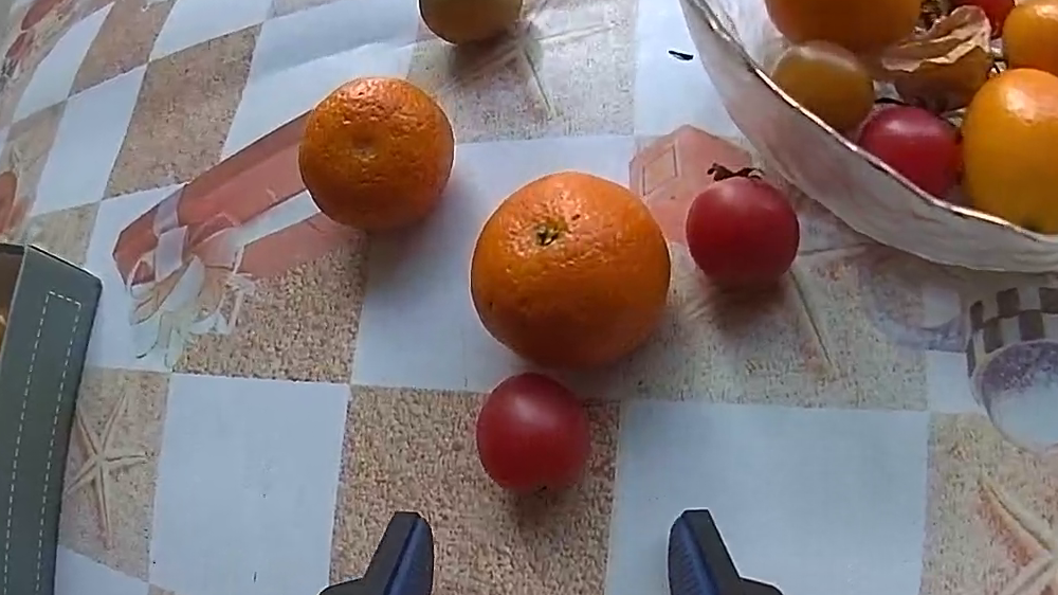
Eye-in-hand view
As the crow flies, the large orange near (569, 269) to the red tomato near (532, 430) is 1.2 in.
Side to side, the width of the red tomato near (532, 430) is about 0.9 in.
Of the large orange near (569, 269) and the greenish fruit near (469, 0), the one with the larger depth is the greenish fruit.
